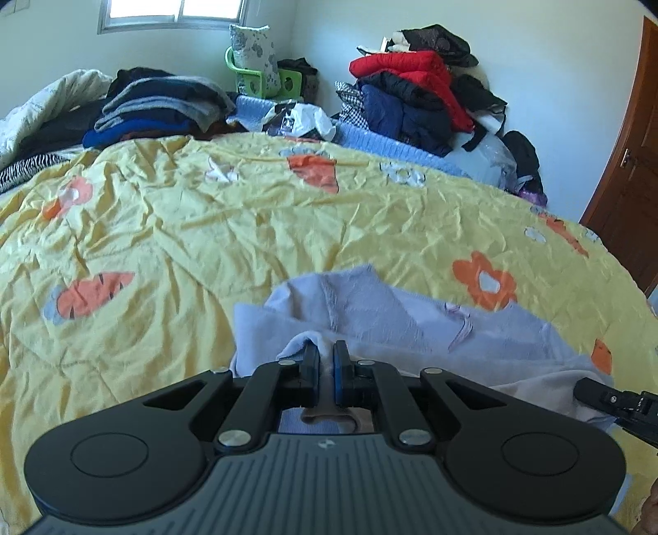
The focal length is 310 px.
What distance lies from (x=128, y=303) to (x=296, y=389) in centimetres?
19.9

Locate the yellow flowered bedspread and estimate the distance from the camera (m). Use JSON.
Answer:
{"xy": [173, 231], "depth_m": 0.298}

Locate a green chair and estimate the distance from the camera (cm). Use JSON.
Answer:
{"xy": [292, 83], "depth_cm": 191.5}

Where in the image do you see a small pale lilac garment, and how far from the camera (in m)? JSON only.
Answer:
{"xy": [403, 325], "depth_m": 0.257}

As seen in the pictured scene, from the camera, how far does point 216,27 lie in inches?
59.83

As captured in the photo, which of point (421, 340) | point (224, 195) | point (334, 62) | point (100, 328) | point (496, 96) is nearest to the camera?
point (100, 328)

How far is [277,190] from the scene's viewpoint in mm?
386

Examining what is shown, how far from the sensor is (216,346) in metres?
0.210

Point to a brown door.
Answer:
(633, 173)

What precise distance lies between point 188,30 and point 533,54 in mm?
2216

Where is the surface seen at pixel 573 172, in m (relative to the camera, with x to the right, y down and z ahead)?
(1.597, -0.650, 1.424)

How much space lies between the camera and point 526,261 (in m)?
0.402

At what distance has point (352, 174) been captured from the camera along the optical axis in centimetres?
50.6

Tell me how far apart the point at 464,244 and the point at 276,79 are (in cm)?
195.8

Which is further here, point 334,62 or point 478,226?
point 334,62

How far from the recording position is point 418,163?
26.07 inches

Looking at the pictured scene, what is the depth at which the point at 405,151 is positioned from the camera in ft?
2.233

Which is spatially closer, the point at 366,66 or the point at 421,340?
the point at 421,340

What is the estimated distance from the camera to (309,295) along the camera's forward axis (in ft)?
0.835

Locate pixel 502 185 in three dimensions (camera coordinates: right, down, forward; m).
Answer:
(0.944, -0.467, 1.401)

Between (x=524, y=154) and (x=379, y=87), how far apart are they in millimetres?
974
